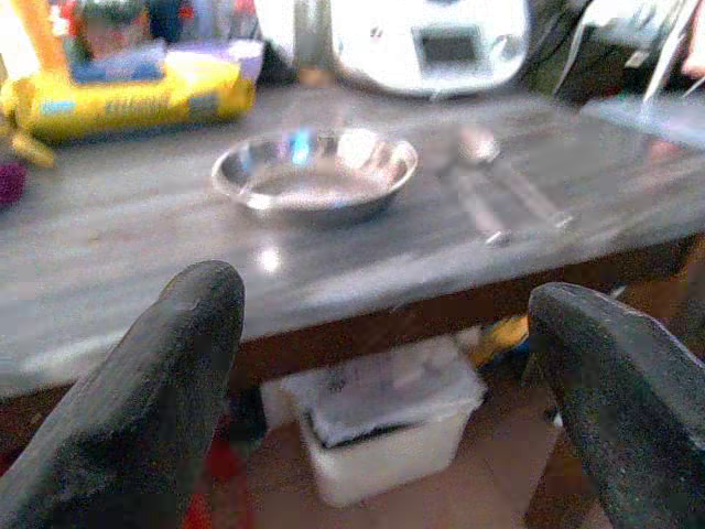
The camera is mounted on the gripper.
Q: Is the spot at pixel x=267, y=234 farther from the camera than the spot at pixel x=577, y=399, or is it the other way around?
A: the spot at pixel x=267, y=234
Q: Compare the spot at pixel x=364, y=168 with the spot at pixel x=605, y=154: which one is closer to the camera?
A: the spot at pixel x=364, y=168
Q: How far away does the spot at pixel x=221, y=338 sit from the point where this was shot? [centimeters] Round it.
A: around 9 cm
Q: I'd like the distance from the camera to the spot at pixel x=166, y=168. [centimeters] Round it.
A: around 42 cm
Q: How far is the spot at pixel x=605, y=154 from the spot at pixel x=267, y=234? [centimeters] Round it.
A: around 36 cm
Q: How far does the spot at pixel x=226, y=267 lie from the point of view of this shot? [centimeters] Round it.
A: around 10 cm
